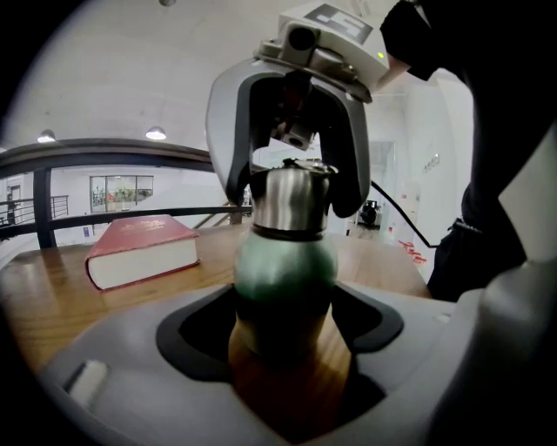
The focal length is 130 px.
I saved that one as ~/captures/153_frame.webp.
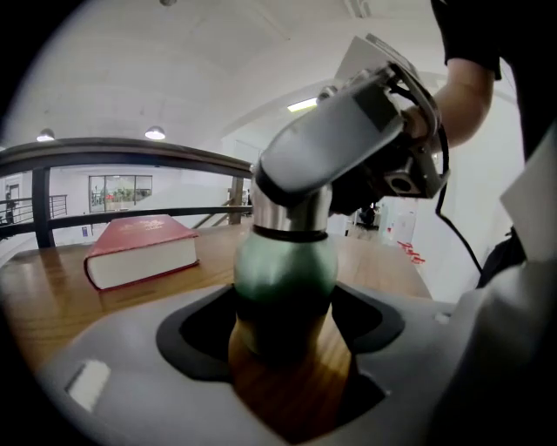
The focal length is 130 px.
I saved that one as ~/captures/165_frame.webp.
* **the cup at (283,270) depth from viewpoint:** 75 mm
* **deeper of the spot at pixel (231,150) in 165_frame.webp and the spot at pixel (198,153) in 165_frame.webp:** the spot at pixel (231,150) in 165_frame.webp
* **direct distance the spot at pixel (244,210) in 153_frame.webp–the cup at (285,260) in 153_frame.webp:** 635 mm
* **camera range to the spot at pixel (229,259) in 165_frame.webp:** 236 mm
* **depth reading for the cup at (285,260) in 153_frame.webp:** 76 mm
